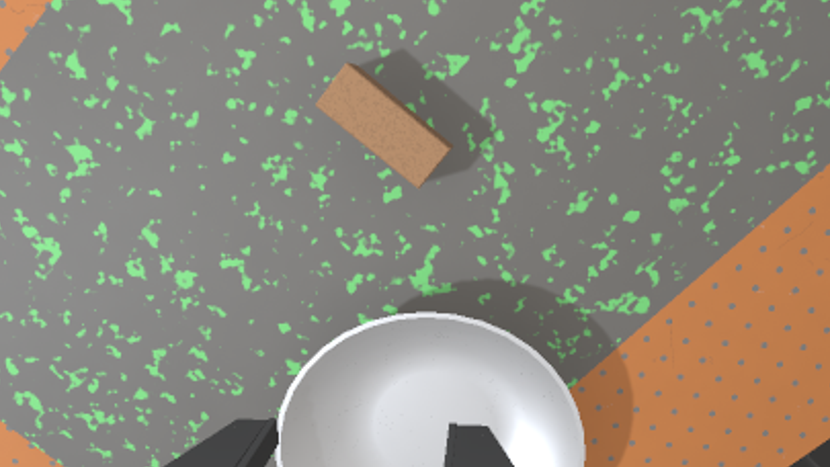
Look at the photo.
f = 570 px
Query: Tell me the sideways offset of pixel 701,373 relative to the end effector.
Result: Right by 15.7 centimeters
Query: which way to nudge the arm for pixel 552,74, left or right
Result: Right
Query: After a 30 centimeters push forward along its pointing axis, is the end effector still shy of the box at 384,123?
Result: No
